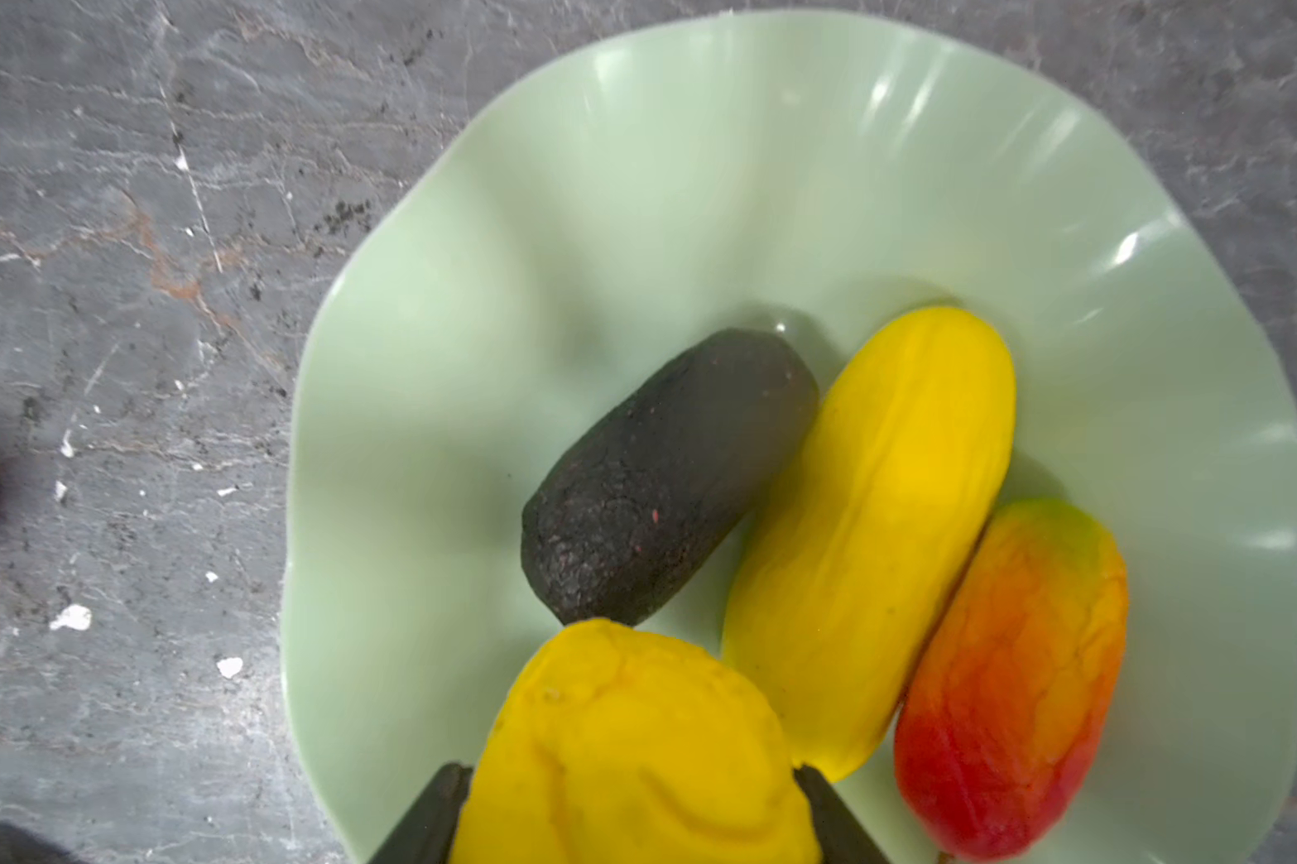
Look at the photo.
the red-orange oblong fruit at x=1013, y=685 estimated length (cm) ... 7.9
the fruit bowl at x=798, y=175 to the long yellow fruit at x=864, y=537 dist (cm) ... 8.6
